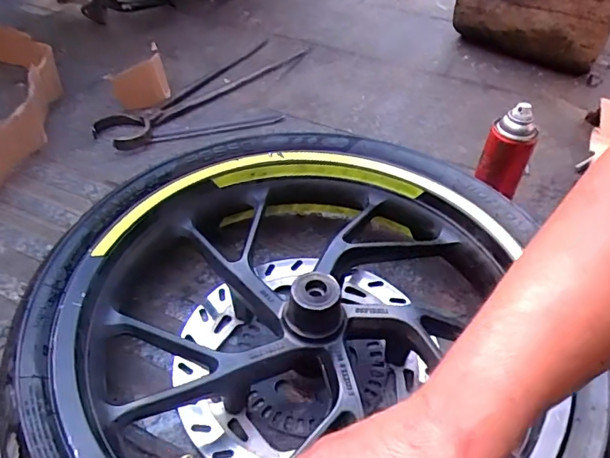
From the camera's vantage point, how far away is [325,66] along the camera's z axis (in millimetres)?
1100

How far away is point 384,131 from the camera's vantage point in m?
0.907

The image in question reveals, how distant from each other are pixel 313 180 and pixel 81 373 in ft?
1.136

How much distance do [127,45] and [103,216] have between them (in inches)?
28.86

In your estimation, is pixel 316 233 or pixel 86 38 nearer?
pixel 316 233

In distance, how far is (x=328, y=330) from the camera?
1.573 feet

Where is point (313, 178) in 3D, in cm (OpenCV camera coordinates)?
(1.1, -6.4, 64.2)

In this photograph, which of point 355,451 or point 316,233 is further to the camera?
point 316,233

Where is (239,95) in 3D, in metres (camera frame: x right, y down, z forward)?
(-0.129, -0.261, 0.988)

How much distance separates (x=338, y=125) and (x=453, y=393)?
2.386 feet

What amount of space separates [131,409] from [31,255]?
0.328 m

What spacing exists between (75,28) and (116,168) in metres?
0.587

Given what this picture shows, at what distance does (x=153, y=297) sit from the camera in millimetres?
612

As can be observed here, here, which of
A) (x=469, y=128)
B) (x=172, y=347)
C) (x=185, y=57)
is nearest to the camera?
(x=172, y=347)

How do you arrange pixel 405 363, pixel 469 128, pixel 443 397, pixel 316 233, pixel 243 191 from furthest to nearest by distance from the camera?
1. pixel 469 128
2. pixel 316 233
3. pixel 243 191
4. pixel 405 363
5. pixel 443 397

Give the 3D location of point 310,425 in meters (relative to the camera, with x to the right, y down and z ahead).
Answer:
(0.005, 0.194, 0.499)

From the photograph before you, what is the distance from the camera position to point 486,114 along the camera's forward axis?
38.19 inches

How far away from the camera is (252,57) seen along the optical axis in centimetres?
112.9

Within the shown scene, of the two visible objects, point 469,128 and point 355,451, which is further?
point 469,128

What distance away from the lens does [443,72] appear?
114.0 centimetres

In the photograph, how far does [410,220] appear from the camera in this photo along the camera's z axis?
63.0 cm

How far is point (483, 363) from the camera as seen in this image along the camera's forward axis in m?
0.246

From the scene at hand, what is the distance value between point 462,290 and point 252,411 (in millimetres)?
296
